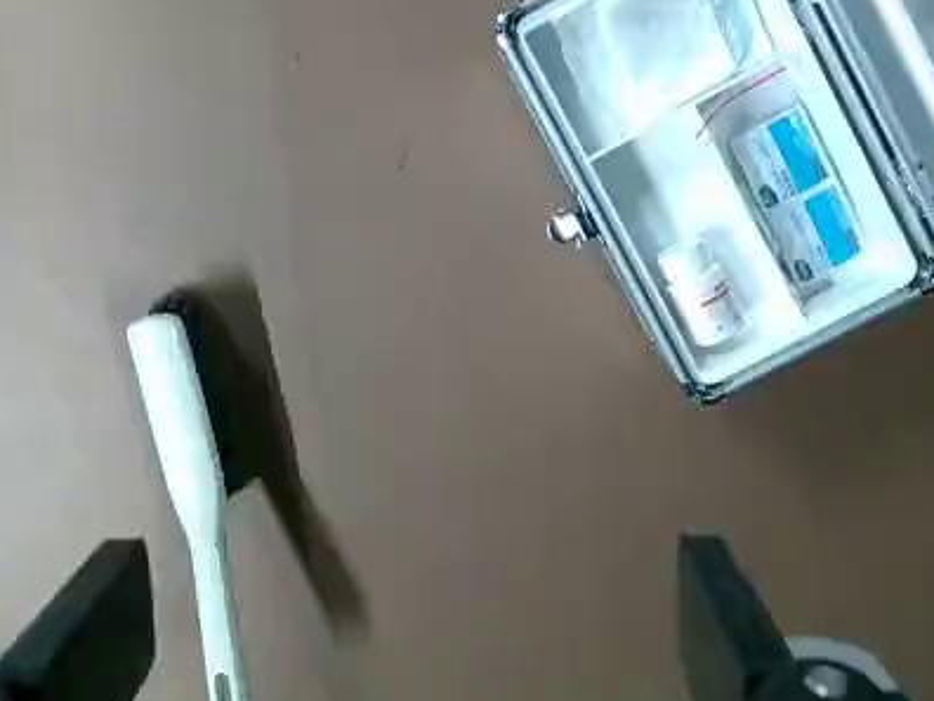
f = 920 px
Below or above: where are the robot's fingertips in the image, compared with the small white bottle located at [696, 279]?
Below
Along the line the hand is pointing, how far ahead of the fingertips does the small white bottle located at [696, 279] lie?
Approximately 37.0 centimeters
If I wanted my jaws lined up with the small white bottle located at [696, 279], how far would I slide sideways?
Right 13.6 centimeters
